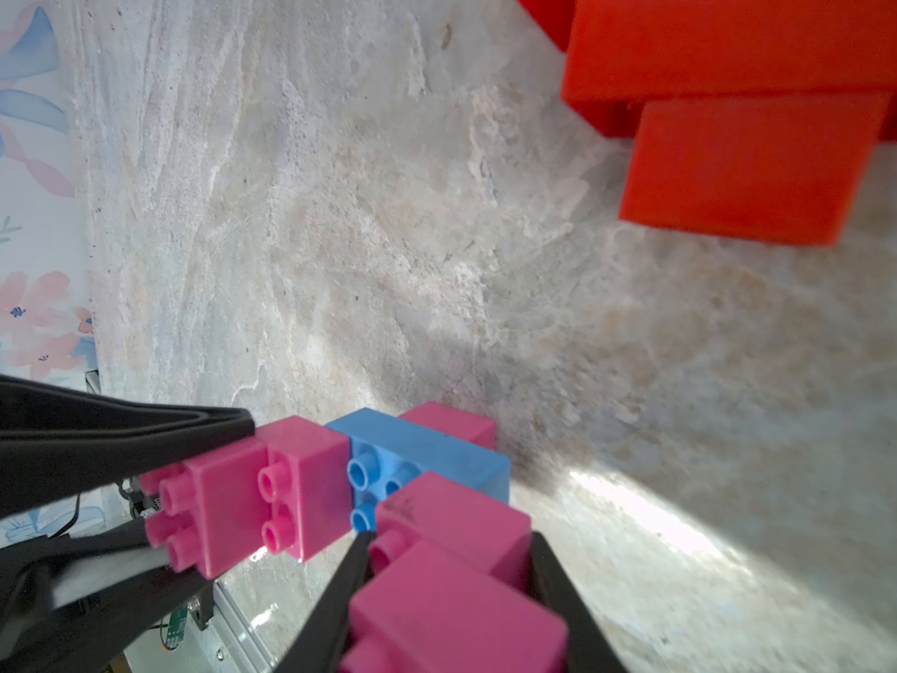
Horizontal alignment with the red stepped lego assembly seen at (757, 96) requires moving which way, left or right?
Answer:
right
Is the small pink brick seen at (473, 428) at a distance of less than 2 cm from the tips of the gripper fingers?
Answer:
nope
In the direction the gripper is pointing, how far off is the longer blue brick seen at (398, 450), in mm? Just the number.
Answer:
24
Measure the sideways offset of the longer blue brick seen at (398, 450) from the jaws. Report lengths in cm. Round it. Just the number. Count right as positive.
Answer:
-2
